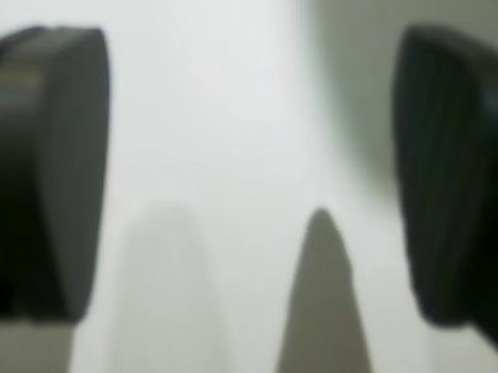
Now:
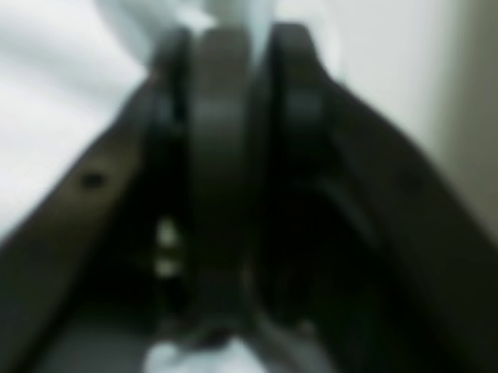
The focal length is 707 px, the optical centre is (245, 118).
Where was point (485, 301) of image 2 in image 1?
on the gripper
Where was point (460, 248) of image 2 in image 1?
on the gripper
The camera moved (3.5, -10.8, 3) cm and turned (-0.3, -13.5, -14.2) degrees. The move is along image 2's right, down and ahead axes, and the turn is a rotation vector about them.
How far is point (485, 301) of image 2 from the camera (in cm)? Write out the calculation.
Match in image 1: it moves with the camera, so can't triangulate
Depth ≈ 6.4 cm
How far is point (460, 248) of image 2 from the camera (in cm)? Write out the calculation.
Match in image 1: it moves with the camera, so can't triangulate
Depth ≈ 7.1 cm
